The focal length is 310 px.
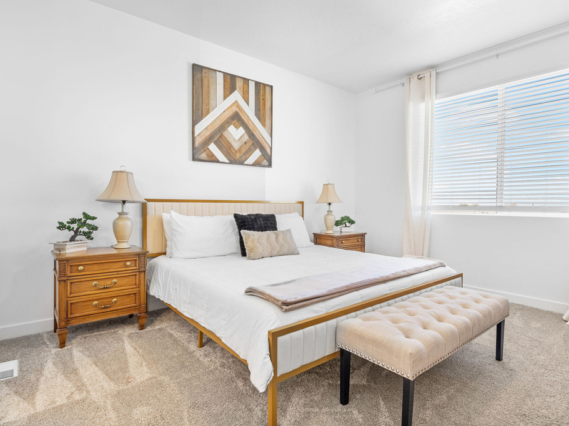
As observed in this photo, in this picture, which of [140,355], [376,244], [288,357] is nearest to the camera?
[288,357]

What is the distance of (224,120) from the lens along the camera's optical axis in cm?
358

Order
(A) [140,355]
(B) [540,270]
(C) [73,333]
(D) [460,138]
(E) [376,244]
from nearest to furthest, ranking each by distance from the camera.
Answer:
(A) [140,355] < (C) [73,333] < (B) [540,270] < (D) [460,138] < (E) [376,244]

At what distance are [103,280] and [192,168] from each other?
143cm

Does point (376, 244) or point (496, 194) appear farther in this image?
point (376, 244)

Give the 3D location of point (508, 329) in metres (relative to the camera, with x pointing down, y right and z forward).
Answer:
(1.00, 1.93, 2.62)

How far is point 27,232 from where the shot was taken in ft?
8.61

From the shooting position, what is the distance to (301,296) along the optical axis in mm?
1645

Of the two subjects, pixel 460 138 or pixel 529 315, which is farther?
pixel 460 138

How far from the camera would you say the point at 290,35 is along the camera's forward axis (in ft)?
10.7

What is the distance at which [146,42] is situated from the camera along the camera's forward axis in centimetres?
313

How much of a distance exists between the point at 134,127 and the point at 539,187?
413 cm

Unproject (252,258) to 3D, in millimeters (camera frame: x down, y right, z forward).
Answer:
(405, -283, 2811)

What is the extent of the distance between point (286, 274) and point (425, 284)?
102 centimetres

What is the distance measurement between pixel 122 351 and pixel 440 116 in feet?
13.9

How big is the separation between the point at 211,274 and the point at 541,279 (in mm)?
3327

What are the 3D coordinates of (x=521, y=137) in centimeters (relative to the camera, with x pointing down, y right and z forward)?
(-81, 256, 329)

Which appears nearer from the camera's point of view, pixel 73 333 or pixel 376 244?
pixel 73 333

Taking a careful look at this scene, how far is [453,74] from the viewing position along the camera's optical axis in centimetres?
384

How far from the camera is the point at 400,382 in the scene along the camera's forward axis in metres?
1.84

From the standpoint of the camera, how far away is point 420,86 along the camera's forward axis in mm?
4084

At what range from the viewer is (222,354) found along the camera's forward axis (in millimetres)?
2225

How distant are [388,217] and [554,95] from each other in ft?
7.50
